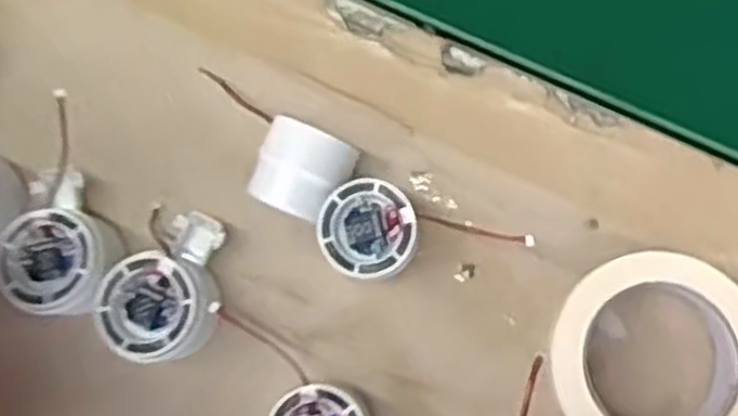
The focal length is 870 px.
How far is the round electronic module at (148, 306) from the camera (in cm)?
48.2
